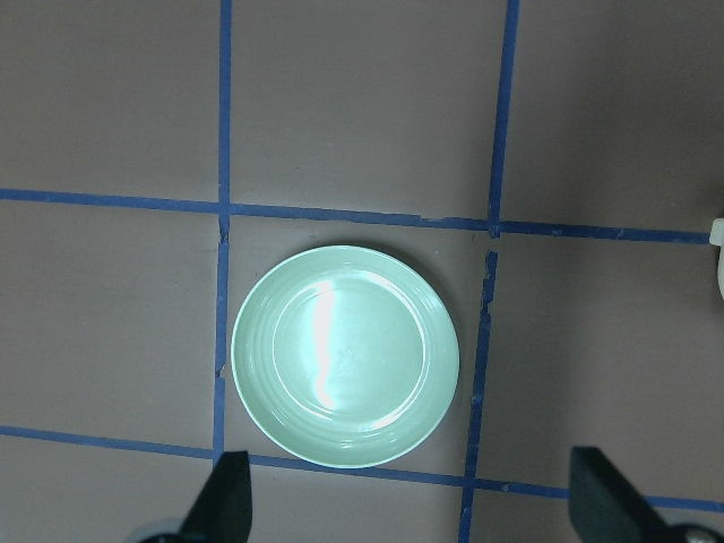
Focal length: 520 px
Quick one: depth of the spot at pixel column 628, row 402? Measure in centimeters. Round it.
47cm

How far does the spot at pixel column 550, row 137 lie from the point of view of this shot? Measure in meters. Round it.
0.44m

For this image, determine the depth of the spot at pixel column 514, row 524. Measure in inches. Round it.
20in

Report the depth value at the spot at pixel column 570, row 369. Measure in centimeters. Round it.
47cm

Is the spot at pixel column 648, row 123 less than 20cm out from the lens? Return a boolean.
false

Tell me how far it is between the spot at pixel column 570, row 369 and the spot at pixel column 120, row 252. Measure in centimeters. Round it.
43cm

